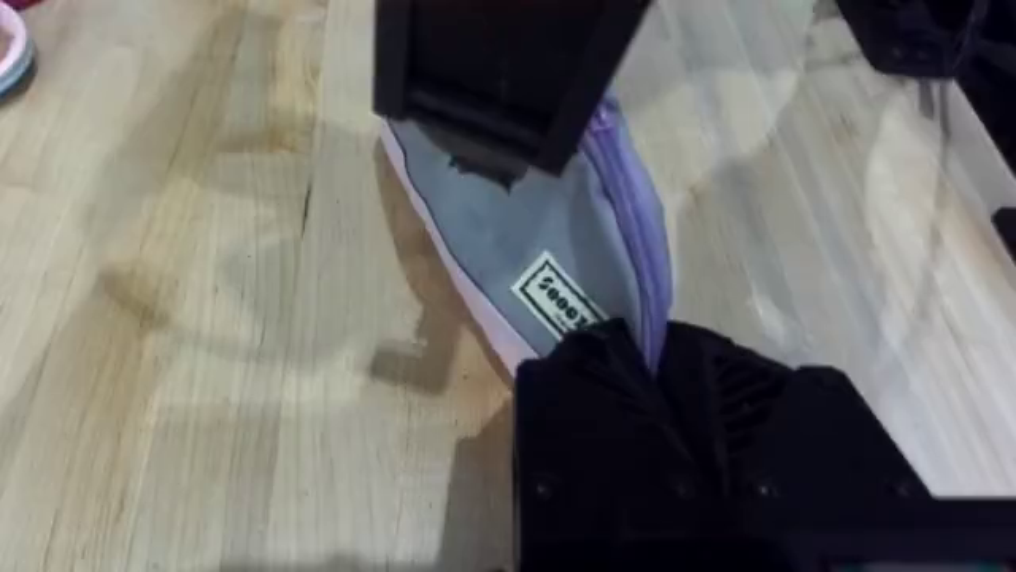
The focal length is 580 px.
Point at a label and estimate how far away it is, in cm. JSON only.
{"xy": [545, 288], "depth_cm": 21.2}
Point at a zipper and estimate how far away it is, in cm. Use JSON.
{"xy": [626, 180], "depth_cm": 17.6}
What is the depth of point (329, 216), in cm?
28.3
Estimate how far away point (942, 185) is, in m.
0.368
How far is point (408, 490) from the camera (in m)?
0.228
